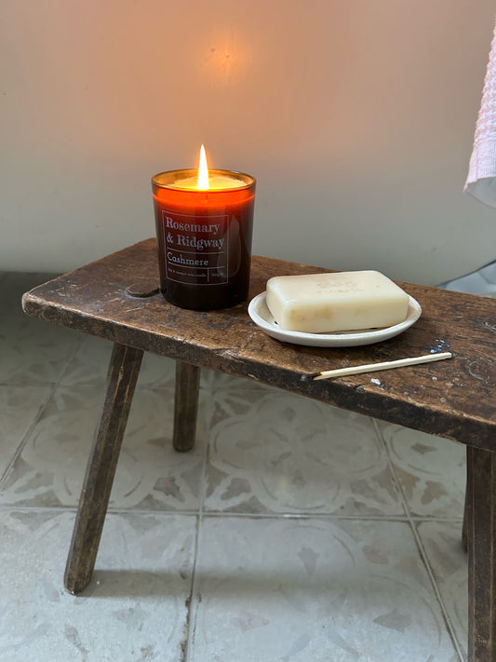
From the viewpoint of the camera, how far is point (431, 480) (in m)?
0.68

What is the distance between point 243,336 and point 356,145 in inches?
17.6

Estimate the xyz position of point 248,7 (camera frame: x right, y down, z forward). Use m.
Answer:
(0.00, -0.41, 0.62)

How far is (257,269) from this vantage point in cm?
51

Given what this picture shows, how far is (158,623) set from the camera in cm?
48

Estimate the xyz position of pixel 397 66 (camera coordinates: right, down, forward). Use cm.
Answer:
(20, -35, 64)

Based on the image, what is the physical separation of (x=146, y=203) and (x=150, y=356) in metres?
0.34

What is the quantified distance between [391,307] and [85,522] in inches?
14.1

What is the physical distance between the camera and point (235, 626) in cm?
48

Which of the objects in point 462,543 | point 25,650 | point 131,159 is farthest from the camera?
point 131,159

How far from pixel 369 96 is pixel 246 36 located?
181mm

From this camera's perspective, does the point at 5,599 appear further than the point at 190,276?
Yes

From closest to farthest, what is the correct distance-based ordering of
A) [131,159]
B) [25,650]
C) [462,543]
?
[25,650] → [462,543] → [131,159]

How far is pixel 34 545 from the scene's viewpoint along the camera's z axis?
0.55 metres

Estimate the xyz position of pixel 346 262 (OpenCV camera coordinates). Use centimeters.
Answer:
(16, -11, 79)

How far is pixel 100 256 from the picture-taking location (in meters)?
0.80

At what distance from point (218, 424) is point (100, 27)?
576 millimetres

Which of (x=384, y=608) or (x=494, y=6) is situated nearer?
(x=384, y=608)

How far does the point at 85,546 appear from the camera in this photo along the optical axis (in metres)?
0.49

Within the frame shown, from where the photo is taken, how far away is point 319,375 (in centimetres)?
32

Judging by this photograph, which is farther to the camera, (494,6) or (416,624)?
(494,6)

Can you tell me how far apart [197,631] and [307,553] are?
0.15 meters

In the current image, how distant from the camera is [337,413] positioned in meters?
0.81
